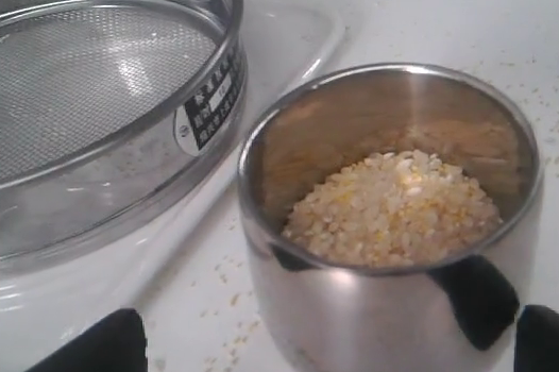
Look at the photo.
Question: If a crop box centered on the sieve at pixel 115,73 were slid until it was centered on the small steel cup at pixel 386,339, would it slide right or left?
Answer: Right.

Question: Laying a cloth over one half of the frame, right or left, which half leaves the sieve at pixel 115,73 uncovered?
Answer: Right.

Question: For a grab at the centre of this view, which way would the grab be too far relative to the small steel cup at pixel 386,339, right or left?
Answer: Left.

